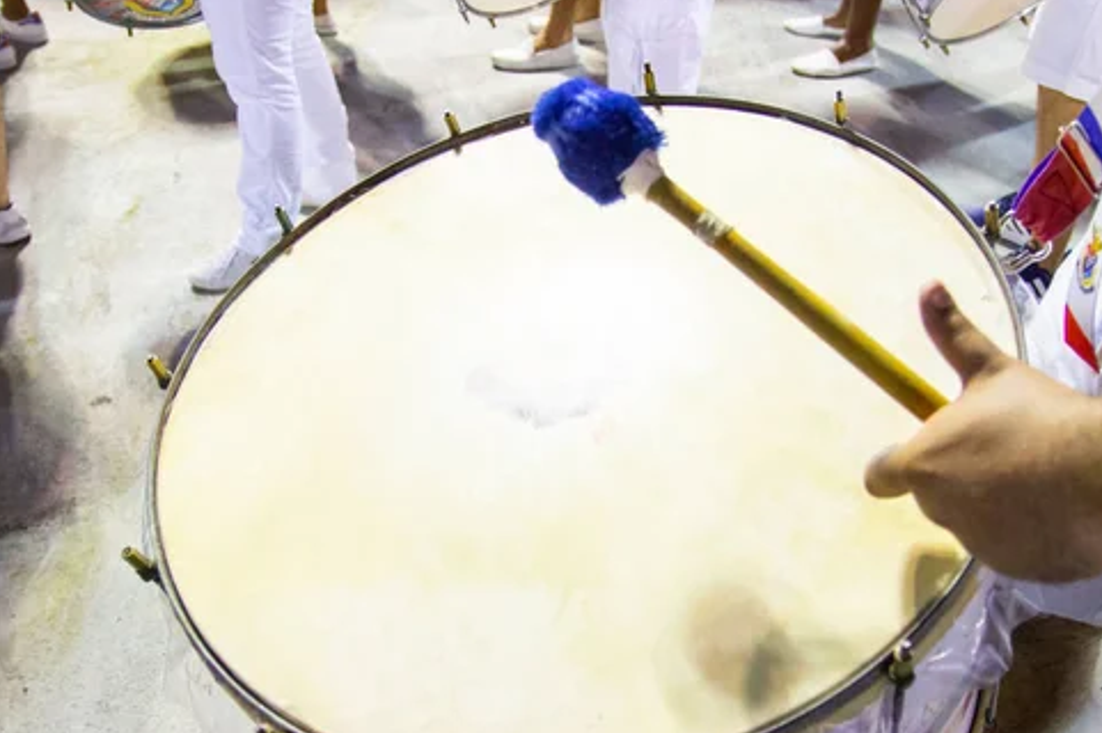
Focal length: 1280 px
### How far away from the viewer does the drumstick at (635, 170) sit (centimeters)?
85.3 cm

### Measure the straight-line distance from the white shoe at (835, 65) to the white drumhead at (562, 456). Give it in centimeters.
210.1 cm

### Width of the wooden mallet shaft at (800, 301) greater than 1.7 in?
No

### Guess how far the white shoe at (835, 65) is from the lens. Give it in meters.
2.852 m

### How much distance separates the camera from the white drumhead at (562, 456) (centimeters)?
94.7 cm

